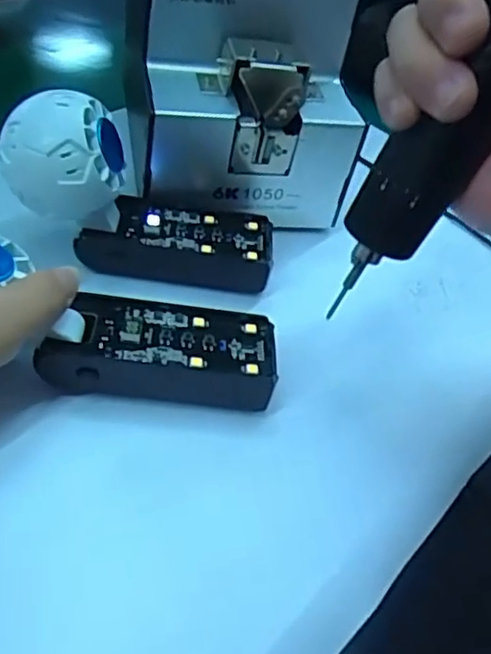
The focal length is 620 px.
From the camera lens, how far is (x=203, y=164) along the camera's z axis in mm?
354

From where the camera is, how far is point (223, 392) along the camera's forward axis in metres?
0.286

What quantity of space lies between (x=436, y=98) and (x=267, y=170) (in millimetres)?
157

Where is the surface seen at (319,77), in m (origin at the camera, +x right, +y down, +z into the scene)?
(0.045, -0.152, 0.377)

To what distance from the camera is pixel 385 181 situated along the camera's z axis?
24.6 centimetres

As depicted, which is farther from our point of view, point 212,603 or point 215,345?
point 215,345

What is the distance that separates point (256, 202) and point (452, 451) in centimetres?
17.8

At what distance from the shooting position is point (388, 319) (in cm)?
35.7

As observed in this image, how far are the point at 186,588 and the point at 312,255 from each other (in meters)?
0.219

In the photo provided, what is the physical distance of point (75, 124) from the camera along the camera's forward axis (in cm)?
28.9

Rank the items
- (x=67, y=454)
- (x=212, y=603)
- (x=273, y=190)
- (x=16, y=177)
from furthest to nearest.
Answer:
(x=273, y=190), (x=16, y=177), (x=67, y=454), (x=212, y=603)

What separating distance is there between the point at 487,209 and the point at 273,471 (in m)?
0.141

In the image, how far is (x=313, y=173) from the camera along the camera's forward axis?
1.220 ft

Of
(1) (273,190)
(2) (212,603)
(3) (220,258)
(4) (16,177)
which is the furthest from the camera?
(1) (273,190)

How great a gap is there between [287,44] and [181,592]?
29.5 cm

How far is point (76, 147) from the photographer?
28.8 centimetres

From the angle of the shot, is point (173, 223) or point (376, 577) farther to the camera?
point (173, 223)

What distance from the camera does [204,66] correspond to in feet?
1.178

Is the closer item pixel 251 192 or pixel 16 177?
pixel 16 177

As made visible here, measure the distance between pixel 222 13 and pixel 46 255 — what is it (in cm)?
16.9

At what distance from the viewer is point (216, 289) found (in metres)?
0.355

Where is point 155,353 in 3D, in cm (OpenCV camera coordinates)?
(-4.0, 1.2, 27.9)

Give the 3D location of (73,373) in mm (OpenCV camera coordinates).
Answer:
(-77, 21, 275)
